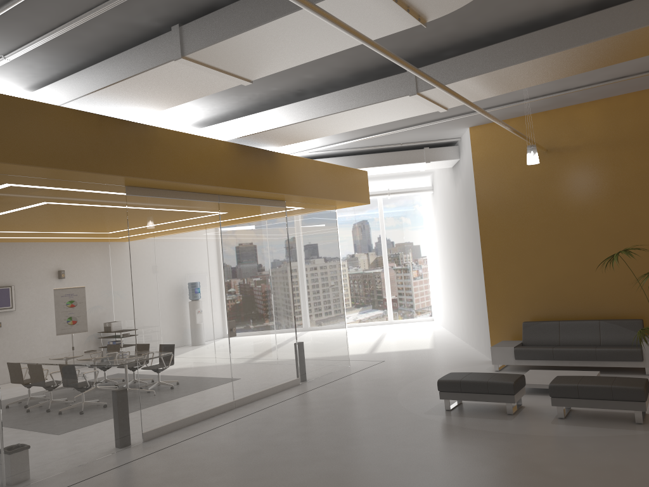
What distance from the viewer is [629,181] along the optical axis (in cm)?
943

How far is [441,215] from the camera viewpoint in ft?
50.0

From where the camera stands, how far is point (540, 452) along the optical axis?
5.56 m

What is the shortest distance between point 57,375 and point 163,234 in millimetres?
2307

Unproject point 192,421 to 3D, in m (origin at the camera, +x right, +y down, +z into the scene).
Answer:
(-1.84, 2.48, 7.84)

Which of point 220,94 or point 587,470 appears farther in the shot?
point 220,94

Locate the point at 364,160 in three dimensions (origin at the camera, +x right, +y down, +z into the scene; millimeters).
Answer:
(858, -1792, 12175)

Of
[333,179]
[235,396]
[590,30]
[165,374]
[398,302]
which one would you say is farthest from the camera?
[398,302]

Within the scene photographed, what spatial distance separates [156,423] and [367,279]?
40.1 ft

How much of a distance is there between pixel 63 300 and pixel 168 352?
1.69 metres

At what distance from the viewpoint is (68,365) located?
6.39 m

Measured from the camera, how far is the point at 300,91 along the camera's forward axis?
311 inches

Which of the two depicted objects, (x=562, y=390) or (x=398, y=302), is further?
(x=398, y=302)

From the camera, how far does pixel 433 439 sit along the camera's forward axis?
20.5 ft

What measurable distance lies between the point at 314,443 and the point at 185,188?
3852mm

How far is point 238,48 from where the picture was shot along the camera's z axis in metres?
5.26

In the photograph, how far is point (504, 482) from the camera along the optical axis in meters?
4.89

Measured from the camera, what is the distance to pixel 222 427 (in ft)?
24.6

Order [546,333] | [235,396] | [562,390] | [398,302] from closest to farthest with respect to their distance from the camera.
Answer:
1. [562,390]
2. [235,396]
3. [546,333]
4. [398,302]

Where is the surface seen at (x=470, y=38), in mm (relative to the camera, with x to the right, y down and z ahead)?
(1690, -2372, 6502)

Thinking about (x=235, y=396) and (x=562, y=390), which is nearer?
(x=562, y=390)

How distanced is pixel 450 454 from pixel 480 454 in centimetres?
30

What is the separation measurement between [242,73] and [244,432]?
4.40 metres
